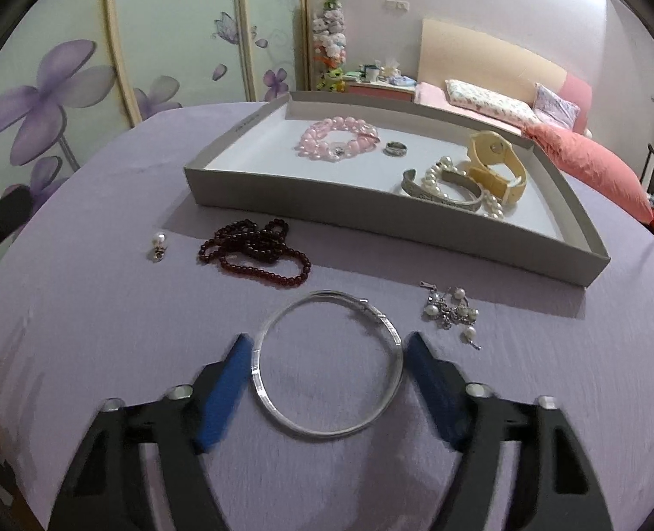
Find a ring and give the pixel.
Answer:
[394,148]

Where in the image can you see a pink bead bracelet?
(339,139)

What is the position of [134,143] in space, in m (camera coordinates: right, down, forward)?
(-0.325, -0.208, 0.327)

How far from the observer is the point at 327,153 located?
0.752 ft

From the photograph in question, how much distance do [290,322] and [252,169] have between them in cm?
15.4

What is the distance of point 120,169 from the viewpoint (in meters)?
0.27

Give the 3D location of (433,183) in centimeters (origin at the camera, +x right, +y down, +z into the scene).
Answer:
(8.4, -6.5, 19.2)

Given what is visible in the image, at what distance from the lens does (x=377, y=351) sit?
12.0 centimetres

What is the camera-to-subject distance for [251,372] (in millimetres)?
112

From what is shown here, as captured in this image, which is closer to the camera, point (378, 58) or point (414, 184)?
point (414, 184)

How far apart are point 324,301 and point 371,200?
0.06 m

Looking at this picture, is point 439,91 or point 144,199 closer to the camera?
point 144,199

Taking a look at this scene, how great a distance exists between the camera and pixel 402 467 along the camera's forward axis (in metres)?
0.09

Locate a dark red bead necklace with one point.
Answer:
(253, 253)

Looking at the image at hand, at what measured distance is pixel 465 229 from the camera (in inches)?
5.49

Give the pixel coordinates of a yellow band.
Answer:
(498, 172)

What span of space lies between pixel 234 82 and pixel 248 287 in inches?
57.01

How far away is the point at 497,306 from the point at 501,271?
0.03 m

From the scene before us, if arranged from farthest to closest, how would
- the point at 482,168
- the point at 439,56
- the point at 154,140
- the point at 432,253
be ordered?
the point at 439,56, the point at 154,140, the point at 482,168, the point at 432,253

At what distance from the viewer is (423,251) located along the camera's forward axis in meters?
0.16

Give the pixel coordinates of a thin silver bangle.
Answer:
(261, 391)

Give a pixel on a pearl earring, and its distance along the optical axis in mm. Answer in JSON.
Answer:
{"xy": [159, 245], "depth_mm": 159}

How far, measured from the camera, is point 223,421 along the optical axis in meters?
0.07
